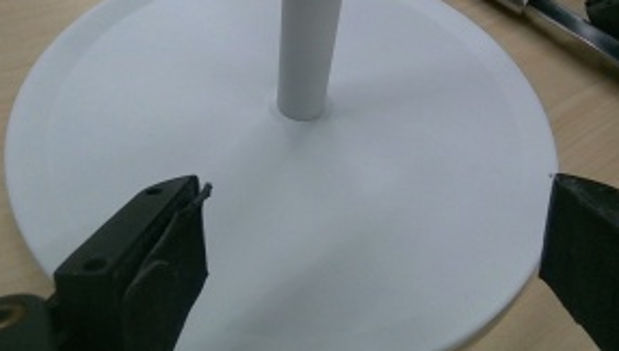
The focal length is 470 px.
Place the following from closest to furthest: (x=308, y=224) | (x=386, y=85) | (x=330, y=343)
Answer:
(x=330, y=343) → (x=308, y=224) → (x=386, y=85)

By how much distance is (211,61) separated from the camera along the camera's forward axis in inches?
7.89

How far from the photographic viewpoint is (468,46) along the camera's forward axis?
0.220 meters

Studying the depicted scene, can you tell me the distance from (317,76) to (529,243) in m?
0.095

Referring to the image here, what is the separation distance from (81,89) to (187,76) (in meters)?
0.040

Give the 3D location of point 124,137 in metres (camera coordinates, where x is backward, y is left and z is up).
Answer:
(-0.174, 0.067, 0.014)

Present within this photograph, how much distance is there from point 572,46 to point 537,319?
0.538 ft

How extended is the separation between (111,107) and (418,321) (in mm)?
135

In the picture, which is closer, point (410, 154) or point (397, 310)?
point (397, 310)

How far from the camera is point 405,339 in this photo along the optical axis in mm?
139

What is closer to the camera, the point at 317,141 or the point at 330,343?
the point at 330,343

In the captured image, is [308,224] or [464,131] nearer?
[308,224]

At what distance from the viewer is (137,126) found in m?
0.177

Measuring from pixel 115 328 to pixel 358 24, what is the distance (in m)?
0.188

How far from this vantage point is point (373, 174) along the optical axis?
17.3 cm

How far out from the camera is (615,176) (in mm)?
197

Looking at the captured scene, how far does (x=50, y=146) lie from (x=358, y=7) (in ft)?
0.489

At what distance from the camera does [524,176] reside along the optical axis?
0.178 meters

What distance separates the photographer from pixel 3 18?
0.221m

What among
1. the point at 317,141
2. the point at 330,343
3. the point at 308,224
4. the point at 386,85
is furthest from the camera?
the point at 386,85

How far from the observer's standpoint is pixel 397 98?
0.197 metres

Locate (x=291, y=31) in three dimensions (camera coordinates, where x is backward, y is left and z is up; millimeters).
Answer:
(-153, 6, 47)

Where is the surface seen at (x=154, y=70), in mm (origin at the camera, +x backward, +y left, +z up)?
(-194, 63, 43)
